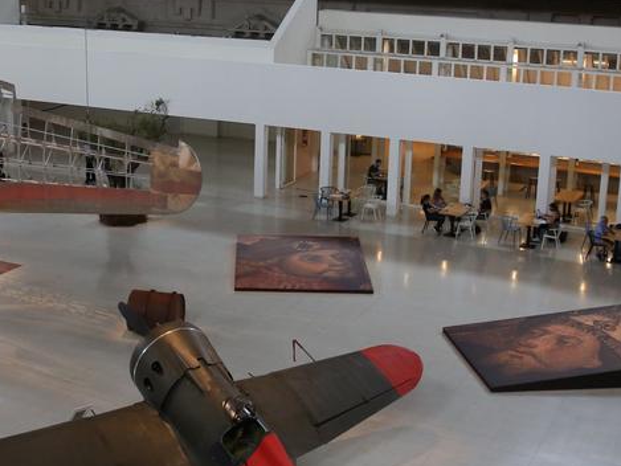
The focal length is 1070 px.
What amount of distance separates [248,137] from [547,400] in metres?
16.9

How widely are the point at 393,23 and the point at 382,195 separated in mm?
4085

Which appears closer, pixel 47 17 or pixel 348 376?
pixel 348 376

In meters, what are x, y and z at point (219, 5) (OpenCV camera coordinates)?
(-2.54, -6.29, 29.42)

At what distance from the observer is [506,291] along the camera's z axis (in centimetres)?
1622

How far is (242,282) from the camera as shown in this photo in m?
16.0

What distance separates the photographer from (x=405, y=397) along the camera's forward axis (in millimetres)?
12497

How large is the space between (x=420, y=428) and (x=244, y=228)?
800 centimetres

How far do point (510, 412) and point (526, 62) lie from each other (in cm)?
1108

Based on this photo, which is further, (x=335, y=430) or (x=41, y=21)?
(x=41, y=21)

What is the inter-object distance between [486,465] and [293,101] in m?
10.7

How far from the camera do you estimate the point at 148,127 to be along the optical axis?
20.5 meters

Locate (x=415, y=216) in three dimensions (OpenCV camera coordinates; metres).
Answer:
(1.92, -0.32, 20.25)

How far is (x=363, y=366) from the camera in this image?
38.2ft

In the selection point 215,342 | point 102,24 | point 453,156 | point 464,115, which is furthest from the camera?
point 102,24

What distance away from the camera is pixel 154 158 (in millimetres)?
12935

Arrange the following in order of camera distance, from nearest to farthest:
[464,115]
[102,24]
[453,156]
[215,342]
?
[215,342] < [464,115] < [453,156] < [102,24]

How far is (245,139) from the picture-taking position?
28227 mm

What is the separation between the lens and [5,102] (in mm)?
16388

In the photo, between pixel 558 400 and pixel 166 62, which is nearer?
pixel 558 400

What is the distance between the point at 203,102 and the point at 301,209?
3036 millimetres

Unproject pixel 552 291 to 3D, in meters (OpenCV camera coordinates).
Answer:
(3.55, 0.86, 16.28)

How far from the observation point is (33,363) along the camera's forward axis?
12983 mm
